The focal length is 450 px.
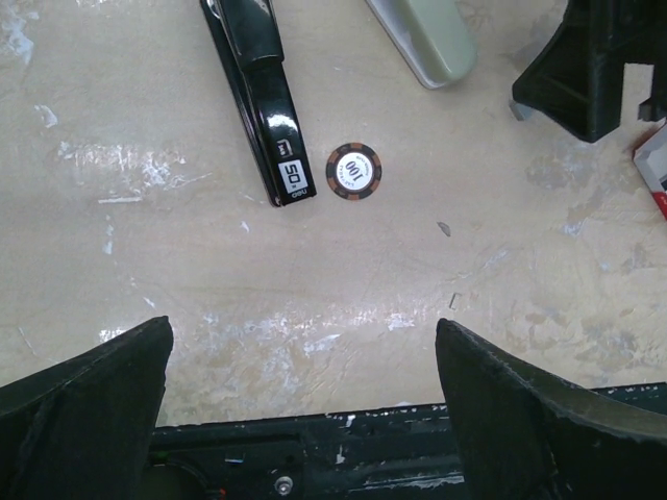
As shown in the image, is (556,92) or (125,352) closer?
(125,352)

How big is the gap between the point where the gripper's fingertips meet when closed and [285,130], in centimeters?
14.7

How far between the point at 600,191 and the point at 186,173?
322 millimetres

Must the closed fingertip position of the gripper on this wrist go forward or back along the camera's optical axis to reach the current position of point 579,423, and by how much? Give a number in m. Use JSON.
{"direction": "back", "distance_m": 0.080}

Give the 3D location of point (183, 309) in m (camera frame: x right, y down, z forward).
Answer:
(-0.103, 0.041, 0.306)

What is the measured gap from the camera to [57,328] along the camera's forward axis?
29.0 centimetres

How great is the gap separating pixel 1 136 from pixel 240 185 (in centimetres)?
14.6

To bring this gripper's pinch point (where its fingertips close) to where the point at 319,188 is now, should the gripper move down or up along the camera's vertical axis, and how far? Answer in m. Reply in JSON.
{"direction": "up", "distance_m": 0.069}

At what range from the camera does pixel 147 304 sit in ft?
0.99

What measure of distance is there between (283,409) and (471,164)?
0.758 ft

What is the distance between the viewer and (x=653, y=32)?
0.21 metres

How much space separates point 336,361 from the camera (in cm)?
33.5

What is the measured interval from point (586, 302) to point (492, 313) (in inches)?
3.45

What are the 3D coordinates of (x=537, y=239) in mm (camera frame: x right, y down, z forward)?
(162, -9, 357)

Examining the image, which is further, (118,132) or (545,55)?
(118,132)

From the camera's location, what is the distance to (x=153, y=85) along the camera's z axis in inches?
11.11

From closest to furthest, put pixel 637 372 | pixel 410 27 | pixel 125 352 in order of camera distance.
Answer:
pixel 125 352 < pixel 410 27 < pixel 637 372

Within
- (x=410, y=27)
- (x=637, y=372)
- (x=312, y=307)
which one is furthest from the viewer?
(x=637, y=372)

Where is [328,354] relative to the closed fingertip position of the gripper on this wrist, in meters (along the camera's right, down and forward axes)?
(0.006, 0.053, 0.186)

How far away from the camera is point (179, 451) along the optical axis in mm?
311

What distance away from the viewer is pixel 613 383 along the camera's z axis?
0.40 metres

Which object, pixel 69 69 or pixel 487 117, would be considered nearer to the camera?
pixel 69 69

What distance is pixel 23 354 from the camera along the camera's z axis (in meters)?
0.29

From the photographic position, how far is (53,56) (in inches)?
10.55

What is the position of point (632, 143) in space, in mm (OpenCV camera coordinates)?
(242, -87, 363)

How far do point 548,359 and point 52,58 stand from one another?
42.3 centimetres

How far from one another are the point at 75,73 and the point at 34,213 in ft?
0.30
